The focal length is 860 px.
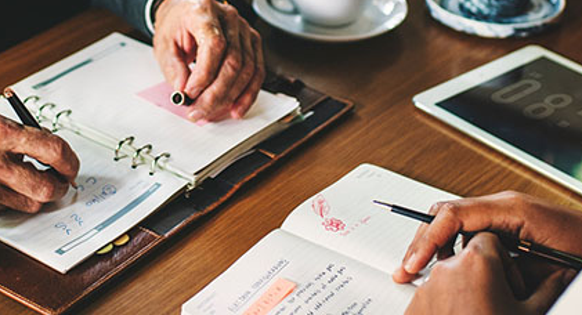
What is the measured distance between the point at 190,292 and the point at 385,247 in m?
0.22

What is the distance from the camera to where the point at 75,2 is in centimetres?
255

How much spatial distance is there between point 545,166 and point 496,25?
376 millimetres

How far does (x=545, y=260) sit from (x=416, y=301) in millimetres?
168

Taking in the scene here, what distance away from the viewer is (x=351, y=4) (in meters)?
1.36

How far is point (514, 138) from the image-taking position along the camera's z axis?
118 cm

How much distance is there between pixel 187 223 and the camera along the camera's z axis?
992 millimetres

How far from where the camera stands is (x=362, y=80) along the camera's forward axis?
1.30 metres

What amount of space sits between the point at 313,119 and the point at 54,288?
1.49 feet

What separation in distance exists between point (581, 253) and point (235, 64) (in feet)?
1.65

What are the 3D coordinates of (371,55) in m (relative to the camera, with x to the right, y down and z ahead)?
(0.13, -0.16, 1.37)

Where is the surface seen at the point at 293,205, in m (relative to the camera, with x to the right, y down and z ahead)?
(0.00, 0.06, 1.04)

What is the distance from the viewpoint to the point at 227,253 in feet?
3.16

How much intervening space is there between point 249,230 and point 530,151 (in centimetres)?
40

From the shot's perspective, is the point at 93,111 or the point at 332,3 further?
the point at 332,3

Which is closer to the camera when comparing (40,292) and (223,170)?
(40,292)

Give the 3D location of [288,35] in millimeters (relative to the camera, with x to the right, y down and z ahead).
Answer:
(-5, -201, 1408)

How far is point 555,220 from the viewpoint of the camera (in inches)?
37.6

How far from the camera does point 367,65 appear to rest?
4.40 feet

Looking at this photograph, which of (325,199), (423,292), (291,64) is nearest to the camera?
(423,292)

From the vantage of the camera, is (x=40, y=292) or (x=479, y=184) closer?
(x=40, y=292)

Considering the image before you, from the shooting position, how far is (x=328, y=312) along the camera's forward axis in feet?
2.85

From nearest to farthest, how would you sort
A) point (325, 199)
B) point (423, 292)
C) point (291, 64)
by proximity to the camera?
1. point (423, 292)
2. point (325, 199)
3. point (291, 64)
